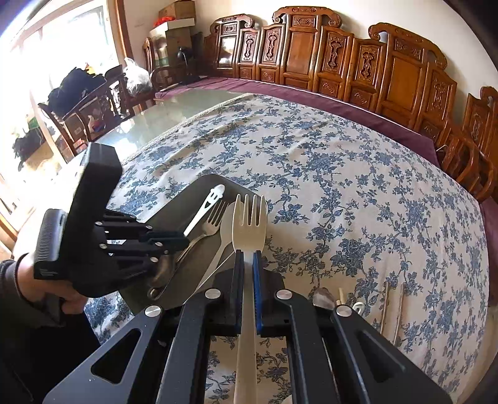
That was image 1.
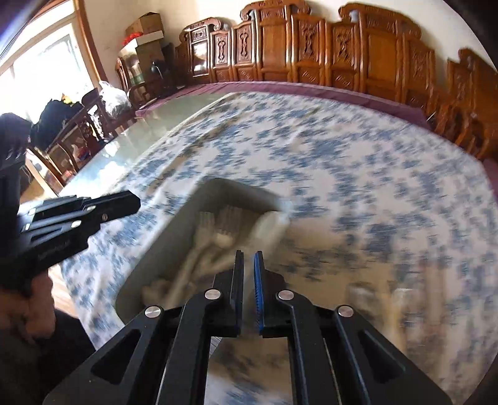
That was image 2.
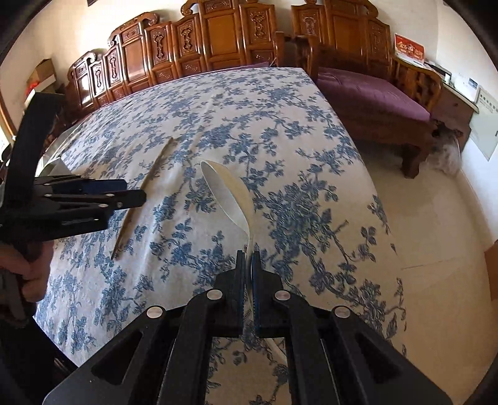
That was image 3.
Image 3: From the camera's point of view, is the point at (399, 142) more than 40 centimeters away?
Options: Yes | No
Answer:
Yes
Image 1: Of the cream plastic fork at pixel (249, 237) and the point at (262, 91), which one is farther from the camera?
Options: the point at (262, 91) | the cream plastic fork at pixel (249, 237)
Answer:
the point at (262, 91)
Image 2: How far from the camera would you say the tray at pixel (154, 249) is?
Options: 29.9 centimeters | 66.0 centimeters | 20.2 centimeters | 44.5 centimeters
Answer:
20.2 centimeters
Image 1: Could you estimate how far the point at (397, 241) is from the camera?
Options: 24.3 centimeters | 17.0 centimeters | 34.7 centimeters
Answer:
24.3 centimeters
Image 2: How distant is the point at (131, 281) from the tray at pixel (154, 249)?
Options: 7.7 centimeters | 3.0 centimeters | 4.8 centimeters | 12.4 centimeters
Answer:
4.8 centimeters
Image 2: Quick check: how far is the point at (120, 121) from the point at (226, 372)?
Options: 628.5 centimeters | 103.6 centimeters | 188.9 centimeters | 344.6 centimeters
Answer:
188.9 centimeters
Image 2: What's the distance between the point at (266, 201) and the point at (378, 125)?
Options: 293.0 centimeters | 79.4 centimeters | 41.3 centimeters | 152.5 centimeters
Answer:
41.3 centimeters
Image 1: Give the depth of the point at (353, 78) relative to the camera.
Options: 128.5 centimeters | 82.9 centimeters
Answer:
82.9 centimeters
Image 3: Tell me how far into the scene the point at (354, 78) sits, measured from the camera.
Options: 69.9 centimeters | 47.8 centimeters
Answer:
69.9 centimeters
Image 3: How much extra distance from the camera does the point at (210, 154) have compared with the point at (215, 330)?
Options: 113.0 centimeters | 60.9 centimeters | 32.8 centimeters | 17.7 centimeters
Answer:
17.7 centimeters
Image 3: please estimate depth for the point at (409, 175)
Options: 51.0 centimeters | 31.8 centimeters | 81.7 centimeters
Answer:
81.7 centimeters
